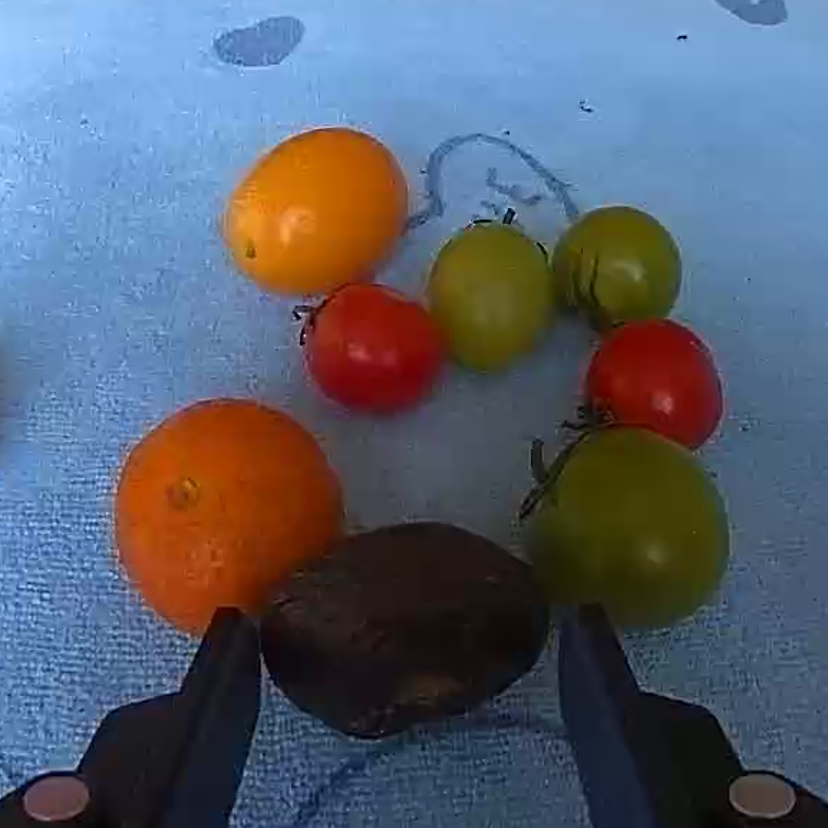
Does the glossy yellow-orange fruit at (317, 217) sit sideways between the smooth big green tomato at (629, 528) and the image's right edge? no
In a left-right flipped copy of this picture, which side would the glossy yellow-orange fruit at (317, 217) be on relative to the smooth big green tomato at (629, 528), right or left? right
